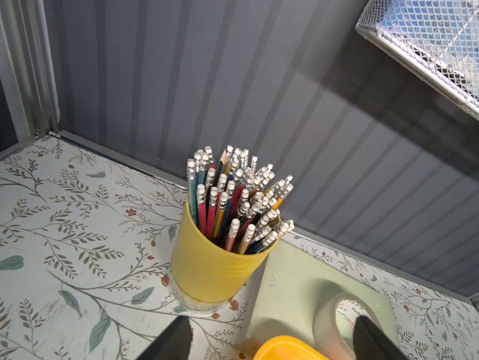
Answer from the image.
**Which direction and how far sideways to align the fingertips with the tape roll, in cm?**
right by 8.5

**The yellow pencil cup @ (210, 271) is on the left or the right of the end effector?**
left

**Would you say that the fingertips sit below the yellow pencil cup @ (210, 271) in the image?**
yep

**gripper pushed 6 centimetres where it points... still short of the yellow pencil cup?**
yep

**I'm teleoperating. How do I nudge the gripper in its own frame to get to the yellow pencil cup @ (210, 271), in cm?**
left by 6.4; down by 8.4; forward by 11.8

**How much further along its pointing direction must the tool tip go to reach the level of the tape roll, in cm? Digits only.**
12.7

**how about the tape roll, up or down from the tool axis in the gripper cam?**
down

